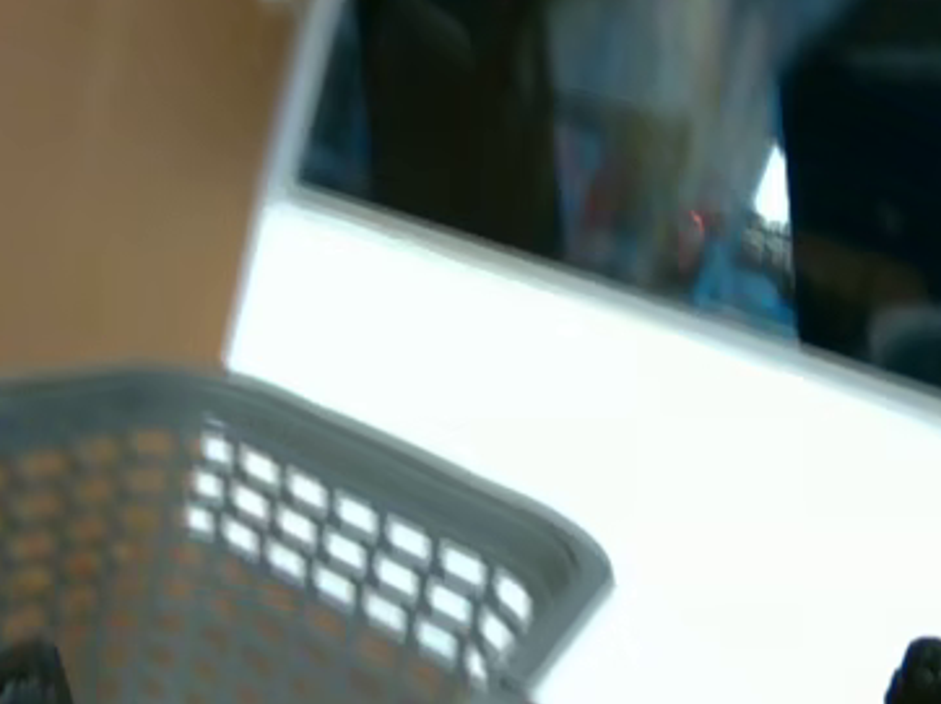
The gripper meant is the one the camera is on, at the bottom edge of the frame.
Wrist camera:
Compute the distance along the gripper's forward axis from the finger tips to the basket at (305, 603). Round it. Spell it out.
thirty centimetres
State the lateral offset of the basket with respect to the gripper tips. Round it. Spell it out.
left by nine centimetres
